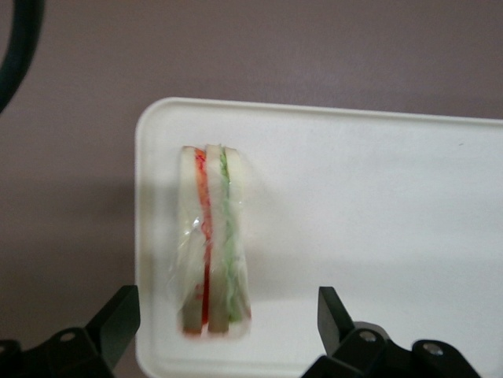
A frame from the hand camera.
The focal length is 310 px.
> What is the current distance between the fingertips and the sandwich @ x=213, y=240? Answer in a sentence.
The Euclidean distance from the gripper fingertips to the sandwich @ x=213, y=240 is 6.2 cm.
